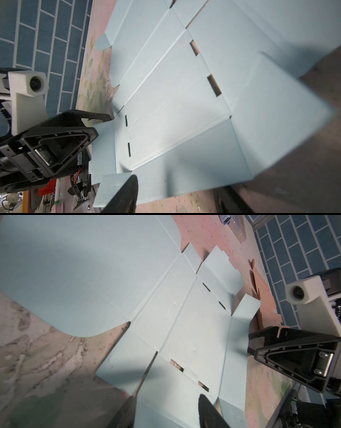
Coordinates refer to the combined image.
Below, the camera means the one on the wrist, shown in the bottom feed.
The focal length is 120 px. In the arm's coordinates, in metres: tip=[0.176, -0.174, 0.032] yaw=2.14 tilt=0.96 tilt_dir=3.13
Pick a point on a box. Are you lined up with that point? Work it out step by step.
Box: pixel (184, 325)
Where the gripper would land if lowered straight down: (148, 395)
Error right in the image ≈ 0.050 m
Error up in the image ≈ 0.074 m
Image right, in the arm's axes = (cos(yaw), sin(yaw)) = (cos(2.14), sin(2.14)) = (-0.539, 0.842)
Image up, in the arm's axes = (-sin(yaw), cos(yaw)) = (-0.842, -0.539)
Move = error right × image right + error up × image up = 0.050 × (-0.539, 0.842) + 0.074 × (-0.842, -0.539) = (-0.089, 0.002) m
Target = tip + move = (0.176, -0.174) + (-0.089, 0.002) = (0.087, -0.172) m
Length of the move = √((-0.089)² + 0.002²) = 0.089 m
Lined up (within 0.02 m)? 0.089 ≥ 0.02, so no
